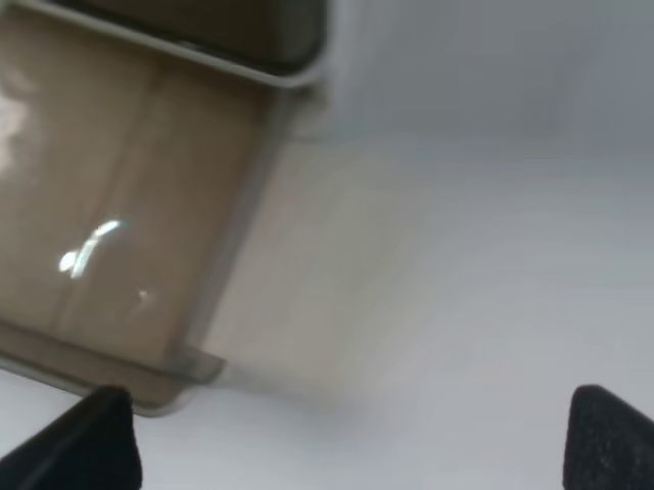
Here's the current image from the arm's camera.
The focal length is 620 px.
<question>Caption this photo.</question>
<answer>A blurry wrist-camera view of a translucent brown drawer-like container on a white surface.</answer>
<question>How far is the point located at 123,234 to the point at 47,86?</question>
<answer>9.7 centimeters.</answer>
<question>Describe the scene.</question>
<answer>A shiny, see-through brown container that looks like a plastic drawer sits at the left, with part of a similar pale-rimmed piece above it. The rest of the view is a mostly bare, whitish surface with a pale wall or panel behind it. Two dark gripper fingertips show at the bottom corners.</answer>
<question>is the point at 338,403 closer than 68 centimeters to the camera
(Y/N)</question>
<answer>Y.</answer>
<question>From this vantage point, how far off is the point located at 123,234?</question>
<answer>36.7 centimeters.</answer>
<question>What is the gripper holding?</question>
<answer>Nothing is visible between the gripper's fingers, which are spread apart.</answer>
